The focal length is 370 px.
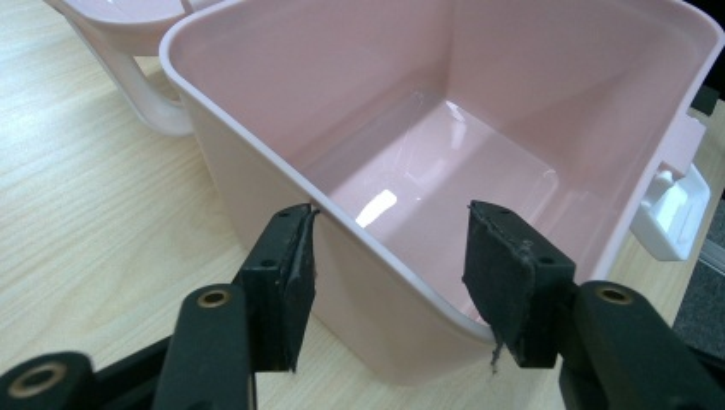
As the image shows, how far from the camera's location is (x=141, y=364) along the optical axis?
0.201 ft

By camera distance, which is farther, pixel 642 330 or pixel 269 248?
pixel 269 248

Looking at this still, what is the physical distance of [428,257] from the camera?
0.762 feet

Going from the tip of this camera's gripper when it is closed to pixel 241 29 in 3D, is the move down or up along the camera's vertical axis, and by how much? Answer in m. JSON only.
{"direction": "up", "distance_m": 0.076}

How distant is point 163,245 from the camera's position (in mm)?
219

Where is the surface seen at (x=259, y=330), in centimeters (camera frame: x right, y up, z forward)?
(-1.9, -2.4, 7.0)

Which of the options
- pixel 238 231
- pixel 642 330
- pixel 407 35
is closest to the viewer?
pixel 642 330

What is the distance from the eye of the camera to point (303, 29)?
17.8cm

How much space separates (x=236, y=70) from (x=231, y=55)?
1.0 cm

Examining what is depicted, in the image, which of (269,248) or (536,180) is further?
(536,180)

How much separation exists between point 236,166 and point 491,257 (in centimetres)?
9.0

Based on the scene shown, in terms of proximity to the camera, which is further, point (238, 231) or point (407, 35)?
point (407, 35)

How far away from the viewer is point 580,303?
2.50 inches

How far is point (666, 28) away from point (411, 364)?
0.21m

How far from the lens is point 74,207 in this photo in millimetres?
225

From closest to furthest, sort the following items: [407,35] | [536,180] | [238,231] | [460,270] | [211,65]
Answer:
[211,65]
[238,231]
[460,270]
[407,35]
[536,180]

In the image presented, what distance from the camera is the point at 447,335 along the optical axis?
8.6cm

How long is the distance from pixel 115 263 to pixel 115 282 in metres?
0.01

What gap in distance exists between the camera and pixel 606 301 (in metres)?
0.06

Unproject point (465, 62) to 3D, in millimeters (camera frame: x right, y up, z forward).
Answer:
(80, 108, 280)

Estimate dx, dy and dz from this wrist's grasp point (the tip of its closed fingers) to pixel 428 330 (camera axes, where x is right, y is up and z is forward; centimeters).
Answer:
(0.6, -2.5, -2.1)

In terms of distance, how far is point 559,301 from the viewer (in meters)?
0.07

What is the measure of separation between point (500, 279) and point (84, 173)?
10.45 inches

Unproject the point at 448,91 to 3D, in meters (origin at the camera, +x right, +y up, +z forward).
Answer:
(0.072, 0.093, 0.304)

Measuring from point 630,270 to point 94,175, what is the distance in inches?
14.25

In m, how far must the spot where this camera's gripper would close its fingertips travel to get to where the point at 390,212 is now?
0.13

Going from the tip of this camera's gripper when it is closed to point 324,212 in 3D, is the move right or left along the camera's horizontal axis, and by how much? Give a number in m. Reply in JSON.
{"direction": "left", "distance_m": 0.020}
